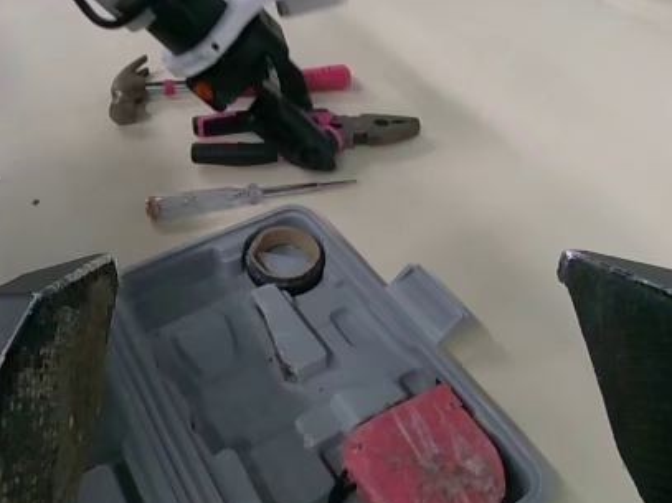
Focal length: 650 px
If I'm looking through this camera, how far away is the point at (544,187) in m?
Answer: Approximately 0.421 metres.
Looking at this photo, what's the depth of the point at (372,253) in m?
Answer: Approximately 0.373 metres.
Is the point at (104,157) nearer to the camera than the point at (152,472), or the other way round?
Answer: The point at (152,472).
